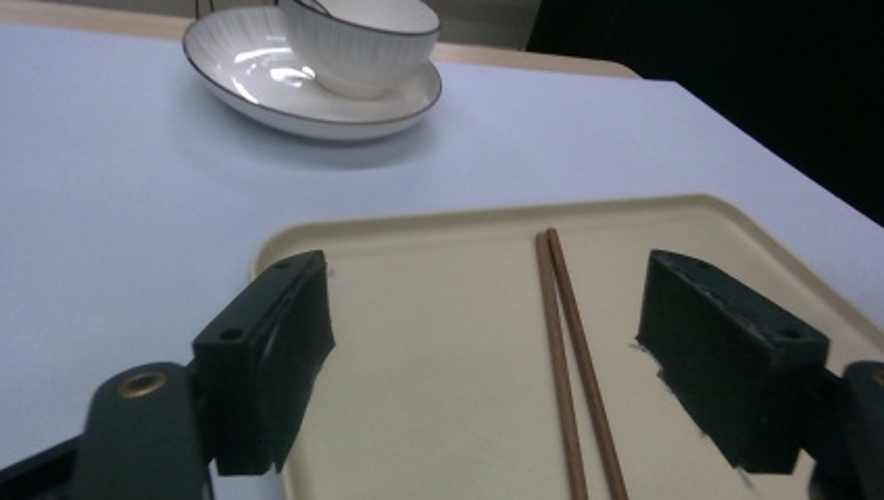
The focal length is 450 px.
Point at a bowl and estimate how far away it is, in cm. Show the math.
Position in the image: (363, 40)
Endpoints: (299, 50), (430, 50)
Span in the image = 430 − 299 = 131 px
True span ≈ 9.0 cm
Depth = focal length × true span ÷ span in the image = 450 × 9.0 ÷ 131 = 30.9 cm
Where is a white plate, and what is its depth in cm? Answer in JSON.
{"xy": [255, 73], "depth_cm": 33.4}
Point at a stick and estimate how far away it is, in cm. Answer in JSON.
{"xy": [545, 261], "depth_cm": 27.5}
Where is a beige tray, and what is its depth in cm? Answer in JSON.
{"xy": [430, 421], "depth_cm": 18.8}
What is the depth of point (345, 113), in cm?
33.1
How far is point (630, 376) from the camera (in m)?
0.235
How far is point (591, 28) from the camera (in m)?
1.446
